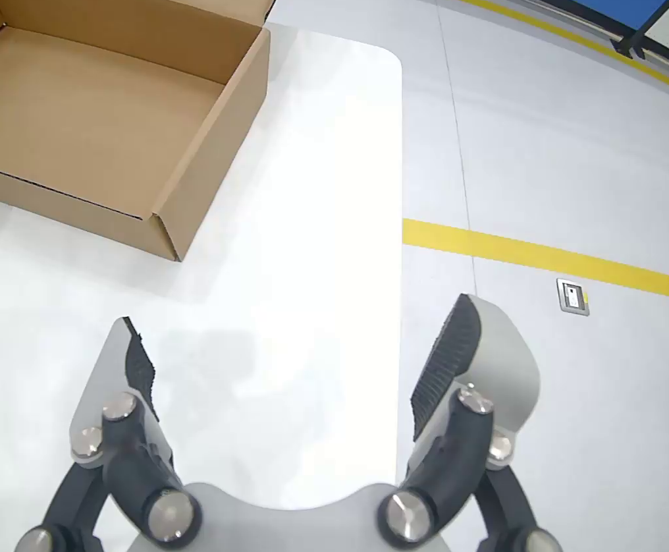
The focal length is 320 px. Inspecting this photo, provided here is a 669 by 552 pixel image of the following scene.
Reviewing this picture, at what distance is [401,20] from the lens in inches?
46.79

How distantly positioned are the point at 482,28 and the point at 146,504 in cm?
173.0

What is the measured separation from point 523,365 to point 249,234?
23.2 centimetres

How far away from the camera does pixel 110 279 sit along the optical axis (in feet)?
0.778

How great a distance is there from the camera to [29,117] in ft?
0.864

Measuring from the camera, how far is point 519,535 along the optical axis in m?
0.067

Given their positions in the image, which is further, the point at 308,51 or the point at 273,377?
the point at 308,51

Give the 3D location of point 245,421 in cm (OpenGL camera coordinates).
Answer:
(-6.5, -10.7, -22.3)

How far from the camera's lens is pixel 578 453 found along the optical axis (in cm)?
80.6

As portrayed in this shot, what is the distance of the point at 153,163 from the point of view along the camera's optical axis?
27.7 cm

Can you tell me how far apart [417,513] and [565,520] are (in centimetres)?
104.4

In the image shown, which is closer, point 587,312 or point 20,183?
point 20,183

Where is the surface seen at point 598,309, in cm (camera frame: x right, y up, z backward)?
(77.6, -10.1, -95.7)

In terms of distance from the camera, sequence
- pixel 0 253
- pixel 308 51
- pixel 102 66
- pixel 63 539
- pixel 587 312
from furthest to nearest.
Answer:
pixel 587 312, pixel 308 51, pixel 102 66, pixel 0 253, pixel 63 539

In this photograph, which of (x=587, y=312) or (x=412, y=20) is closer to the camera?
(x=587, y=312)

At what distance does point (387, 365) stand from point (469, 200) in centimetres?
84.2

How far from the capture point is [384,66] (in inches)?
14.87

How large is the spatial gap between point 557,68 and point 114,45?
1639 mm

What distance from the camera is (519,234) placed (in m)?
0.965

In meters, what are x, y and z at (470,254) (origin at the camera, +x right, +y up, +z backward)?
(0.373, 0.054, -0.906)

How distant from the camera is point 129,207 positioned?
258 mm

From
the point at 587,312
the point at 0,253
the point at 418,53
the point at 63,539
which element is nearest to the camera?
the point at 63,539

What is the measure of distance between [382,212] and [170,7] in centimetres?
26.9
